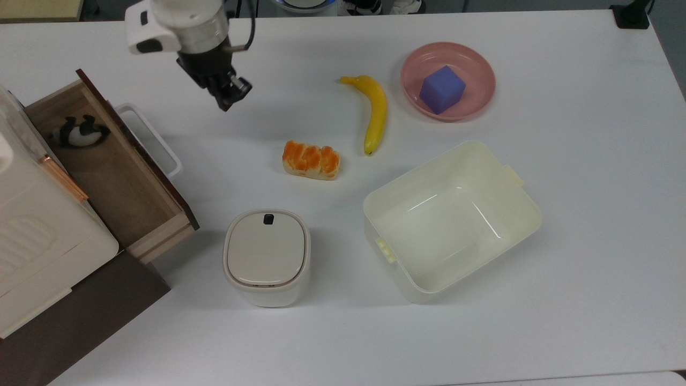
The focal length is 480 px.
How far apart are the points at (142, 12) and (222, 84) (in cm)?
14.7
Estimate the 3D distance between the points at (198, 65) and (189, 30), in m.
0.07
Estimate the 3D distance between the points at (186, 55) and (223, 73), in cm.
6.2
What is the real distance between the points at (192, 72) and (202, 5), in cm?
12.8
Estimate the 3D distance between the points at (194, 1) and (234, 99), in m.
0.20
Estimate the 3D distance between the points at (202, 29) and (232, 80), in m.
0.12
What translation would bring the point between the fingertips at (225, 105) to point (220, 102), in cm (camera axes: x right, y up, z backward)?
-0.2, 0.0, 2.8
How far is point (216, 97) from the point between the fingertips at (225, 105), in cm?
3.6
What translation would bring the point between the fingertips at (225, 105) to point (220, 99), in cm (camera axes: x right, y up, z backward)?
0.1, 0.1, 4.3
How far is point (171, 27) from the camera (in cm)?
57.4
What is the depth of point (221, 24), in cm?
60.4
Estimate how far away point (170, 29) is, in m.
0.58
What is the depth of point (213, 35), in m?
0.60
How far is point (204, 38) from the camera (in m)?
0.59
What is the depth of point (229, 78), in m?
0.69
